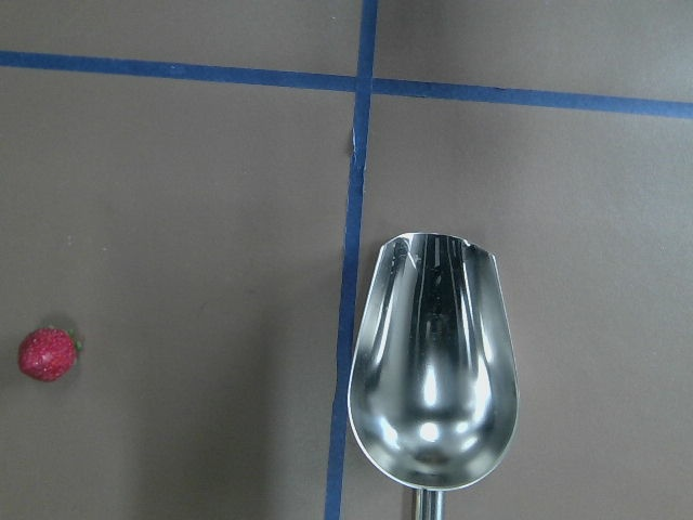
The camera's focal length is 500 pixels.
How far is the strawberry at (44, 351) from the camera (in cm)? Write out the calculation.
True size ≈ 3.2 cm
Edges: (28, 335), (66, 373)
Apparent size = √((66 − 28)² + (373 − 335)²) = 54 px
Distance from the camera = focal length × true size ÷ apparent size = 500 × 3.2 ÷ 54 = 29.6 cm
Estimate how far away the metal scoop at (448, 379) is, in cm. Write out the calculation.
True size ≈ 10.2 cm
Edges: (351, 368), (517, 387)
Apparent size = √((517 − 351)² + (387 − 368)²) = 167 px
Distance from the camera = focal length × true size ÷ apparent size = 500 × 10.2 ÷ 167 = 30.5 cm
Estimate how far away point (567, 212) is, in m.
0.327
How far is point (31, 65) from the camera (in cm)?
32.0
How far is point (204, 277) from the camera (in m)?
0.322
